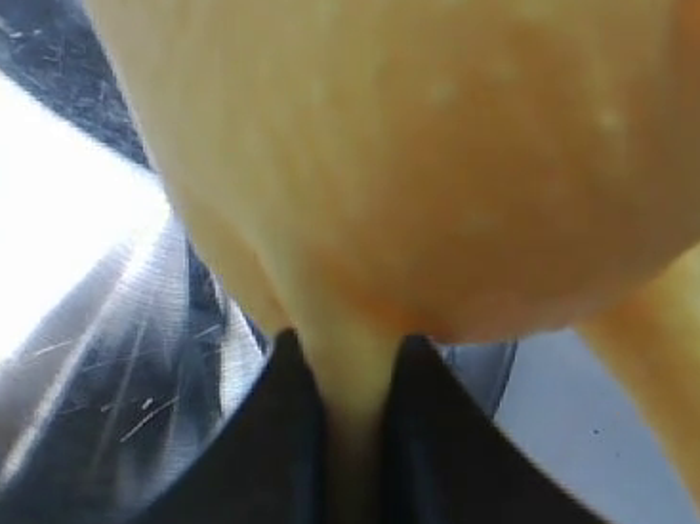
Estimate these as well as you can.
Along the viewing direction, how far away is pixel (281, 98)? Say it as you would aloud.
Ten centimetres
Is pixel (144, 475) at less than 46 centimetres from the camera?
Yes
Depth of pixel (351, 37) from the viewer? Say it as you would aloud.
Ten centimetres
Distance of pixel (462, 256) from the lens? Say it as you would aloud.
Ten centimetres
Check whether the distance from the camera to pixel (233, 138) exceeds 20 centimetres.
No
